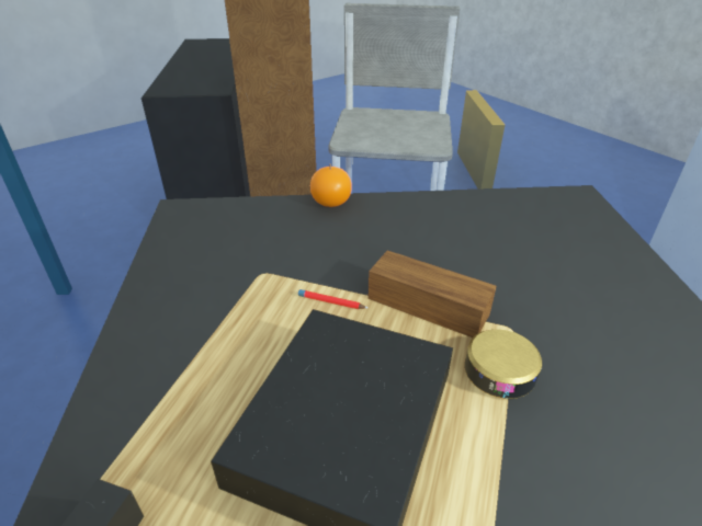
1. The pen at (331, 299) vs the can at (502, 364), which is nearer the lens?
Pretty sure it's the can.
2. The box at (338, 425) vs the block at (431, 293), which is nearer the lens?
Pretty sure it's the box.
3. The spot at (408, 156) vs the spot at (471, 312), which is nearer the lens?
Pretty sure it's the spot at (471, 312).
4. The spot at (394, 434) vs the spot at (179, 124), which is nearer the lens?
Pretty sure it's the spot at (394, 434).
